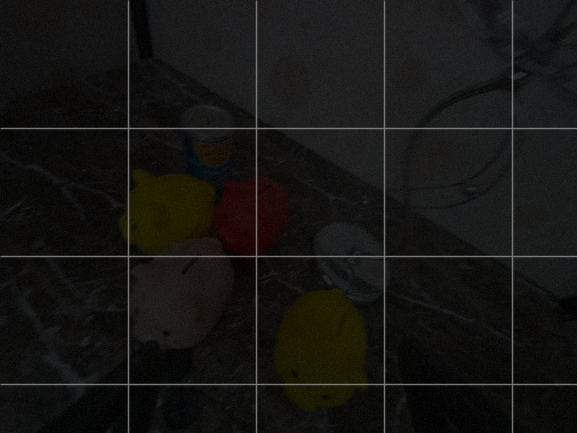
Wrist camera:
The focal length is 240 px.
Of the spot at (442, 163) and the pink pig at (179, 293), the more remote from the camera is the spot at (442, 163).
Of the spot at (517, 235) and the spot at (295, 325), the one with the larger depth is the spot at (517, 235).
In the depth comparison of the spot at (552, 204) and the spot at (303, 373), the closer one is the spot at (303, 373).
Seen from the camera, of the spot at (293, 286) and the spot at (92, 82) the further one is the spot at (92, 82).
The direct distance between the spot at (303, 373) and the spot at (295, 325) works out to 42 millimetres.
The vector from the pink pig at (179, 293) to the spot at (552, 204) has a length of 659 millimetres.
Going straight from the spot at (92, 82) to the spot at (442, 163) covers 789 millimetres.
